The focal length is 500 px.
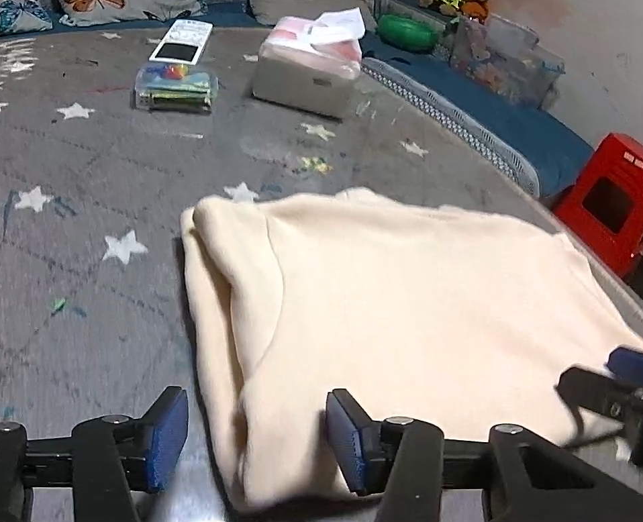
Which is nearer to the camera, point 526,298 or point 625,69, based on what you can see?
point 526,298

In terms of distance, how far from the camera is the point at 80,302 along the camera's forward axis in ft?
0.661

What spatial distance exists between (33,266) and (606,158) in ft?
5.568

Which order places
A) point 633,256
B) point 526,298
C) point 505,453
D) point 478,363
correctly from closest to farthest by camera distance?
point 505,453 → point 478,363 → point 526,298 → point 633,256

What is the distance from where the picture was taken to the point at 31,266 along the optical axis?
0.207 metres

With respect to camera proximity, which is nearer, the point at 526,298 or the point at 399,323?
the point at 399,323

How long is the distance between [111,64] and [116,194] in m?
0.218

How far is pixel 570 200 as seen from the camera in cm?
158.5

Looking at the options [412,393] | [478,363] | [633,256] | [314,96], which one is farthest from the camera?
[633,256]

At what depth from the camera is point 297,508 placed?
161 mm

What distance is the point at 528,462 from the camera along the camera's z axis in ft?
0.287

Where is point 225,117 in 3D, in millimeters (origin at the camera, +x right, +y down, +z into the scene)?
(-73, -112, 374)

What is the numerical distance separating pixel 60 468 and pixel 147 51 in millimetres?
466

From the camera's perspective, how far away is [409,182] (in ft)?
1.210

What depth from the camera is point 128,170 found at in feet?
0.940

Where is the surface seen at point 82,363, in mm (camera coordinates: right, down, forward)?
(-94, 40, 179)

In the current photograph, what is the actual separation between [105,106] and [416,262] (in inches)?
10.20

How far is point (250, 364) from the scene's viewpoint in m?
0.174

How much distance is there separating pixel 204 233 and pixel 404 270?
100 mm

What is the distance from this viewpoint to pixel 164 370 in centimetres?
18.9

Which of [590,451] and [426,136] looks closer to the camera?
[590,451]

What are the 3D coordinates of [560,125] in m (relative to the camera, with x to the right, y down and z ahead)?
(0.984, -0.549, 1.817)

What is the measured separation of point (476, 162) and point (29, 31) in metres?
1.496
